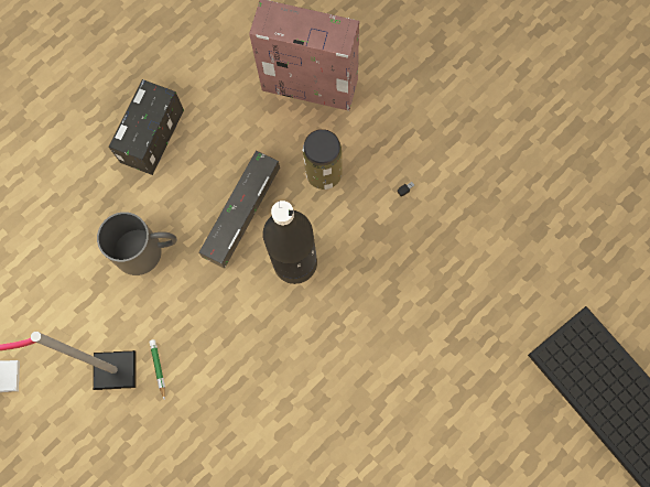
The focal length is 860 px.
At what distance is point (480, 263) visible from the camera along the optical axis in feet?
4.81

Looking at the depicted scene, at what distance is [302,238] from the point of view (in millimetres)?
1267

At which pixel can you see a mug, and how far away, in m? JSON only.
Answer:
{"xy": [129, 241], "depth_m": 1.487}

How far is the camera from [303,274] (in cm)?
141.4

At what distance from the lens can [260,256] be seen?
1.48m

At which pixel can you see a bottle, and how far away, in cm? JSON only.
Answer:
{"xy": [290, 244], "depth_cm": 125.9}

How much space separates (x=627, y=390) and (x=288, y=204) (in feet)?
2.14

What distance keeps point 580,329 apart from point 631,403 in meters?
0.14

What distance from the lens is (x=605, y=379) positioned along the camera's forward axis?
1.39 meters

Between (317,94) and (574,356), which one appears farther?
(317,94)

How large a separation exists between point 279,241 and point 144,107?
39.3cm

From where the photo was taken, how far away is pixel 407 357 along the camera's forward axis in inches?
56.20

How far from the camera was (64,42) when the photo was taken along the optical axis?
5.225 ft

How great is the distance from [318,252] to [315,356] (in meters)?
0.18

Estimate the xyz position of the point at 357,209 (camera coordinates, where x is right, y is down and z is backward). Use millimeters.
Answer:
(57, -59, -1496)

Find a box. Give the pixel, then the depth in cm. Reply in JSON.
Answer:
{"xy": [305, 53], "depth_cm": 136.8}

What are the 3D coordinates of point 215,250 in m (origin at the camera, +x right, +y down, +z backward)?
(-0.184, 0.012, -1.445)

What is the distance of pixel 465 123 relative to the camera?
1532mm
